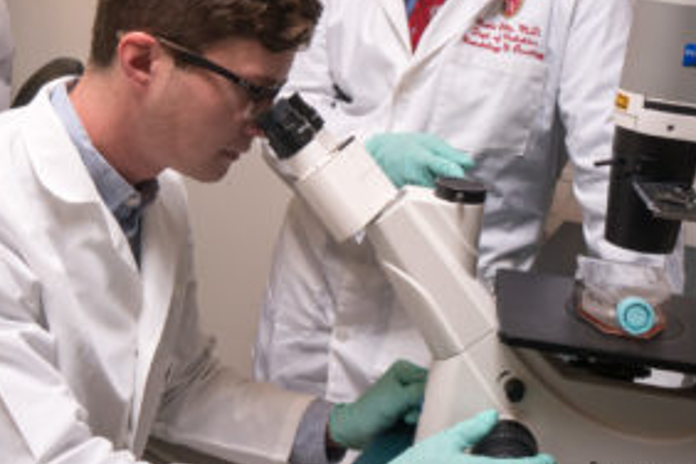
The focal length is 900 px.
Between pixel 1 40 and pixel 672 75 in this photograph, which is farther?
pixel 1 40

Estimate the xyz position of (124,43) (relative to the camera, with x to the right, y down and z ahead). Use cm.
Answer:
(-26, -22, 100)

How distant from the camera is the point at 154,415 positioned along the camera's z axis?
1.26 meters

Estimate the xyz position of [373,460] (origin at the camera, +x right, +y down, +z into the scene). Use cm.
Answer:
(3, 28, 116)

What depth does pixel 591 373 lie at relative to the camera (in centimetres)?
103

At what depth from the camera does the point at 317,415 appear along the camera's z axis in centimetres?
129

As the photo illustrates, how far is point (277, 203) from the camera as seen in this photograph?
113 inches

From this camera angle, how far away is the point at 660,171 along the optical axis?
1.01 metres

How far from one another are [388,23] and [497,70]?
22cm

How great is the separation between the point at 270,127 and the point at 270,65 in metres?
0.08

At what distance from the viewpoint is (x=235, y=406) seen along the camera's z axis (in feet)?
4.31

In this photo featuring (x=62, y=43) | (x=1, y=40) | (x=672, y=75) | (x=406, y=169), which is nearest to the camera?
(x=672, y=75)

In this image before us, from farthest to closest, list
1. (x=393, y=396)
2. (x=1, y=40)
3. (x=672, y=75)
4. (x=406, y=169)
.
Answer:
(x=1, y=40)
(x=406, y=169)
(x=393, y=396)
(x=672, y=75)

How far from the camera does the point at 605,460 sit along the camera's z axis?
3.36 feet

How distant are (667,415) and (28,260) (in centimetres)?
71

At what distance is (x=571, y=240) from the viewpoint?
7.07 feet

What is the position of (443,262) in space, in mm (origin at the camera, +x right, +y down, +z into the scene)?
(105, 33, 1028)

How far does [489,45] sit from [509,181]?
25 centimetres

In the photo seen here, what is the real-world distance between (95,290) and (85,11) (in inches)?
89.8

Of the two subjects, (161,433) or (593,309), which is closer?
(593,309)

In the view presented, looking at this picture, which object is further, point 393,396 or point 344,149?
point 393,396

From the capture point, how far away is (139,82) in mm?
1024

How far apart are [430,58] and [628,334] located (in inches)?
30.7
